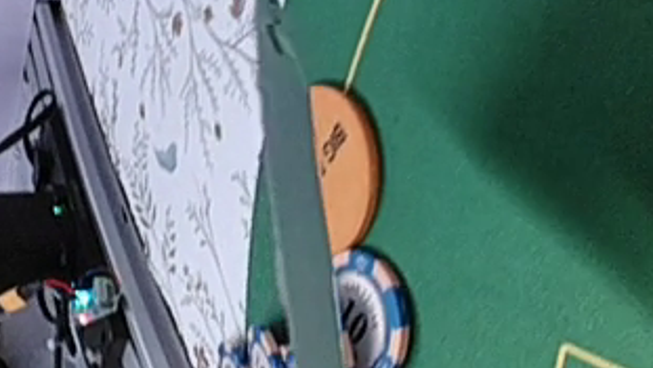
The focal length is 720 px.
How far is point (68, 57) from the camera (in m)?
0.459
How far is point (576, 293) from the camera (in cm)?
13.5
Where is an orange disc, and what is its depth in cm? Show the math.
Pixel: (343, 127)
Edge pixels: (339, 90), (360, 242)
Apparent size = sqrt((360 - 339)^2 + (242 - 90)^2) = 153 px
True size: about 4.2 cm
Distance = focal length * true size / apparent size = 720 * 4.2 / 153 = 19.8 cm
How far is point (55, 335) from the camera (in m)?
0.468
